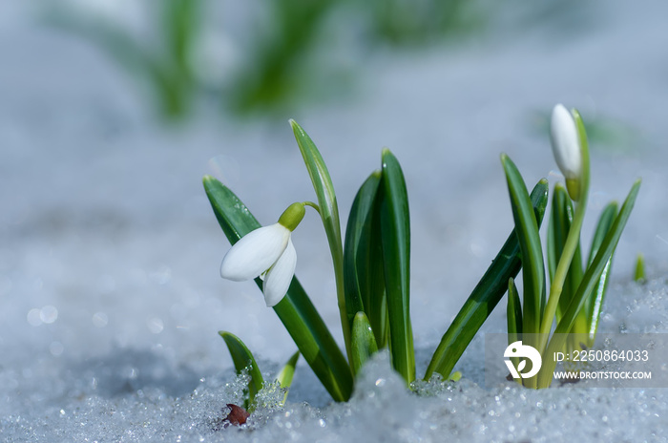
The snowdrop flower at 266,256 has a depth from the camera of 24.1 cm.
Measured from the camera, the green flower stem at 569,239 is 25.1 cm away.
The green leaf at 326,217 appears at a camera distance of 25.8 cm.
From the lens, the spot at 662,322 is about 28.3 cm away.
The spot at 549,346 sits 26.6 cm from the camera.
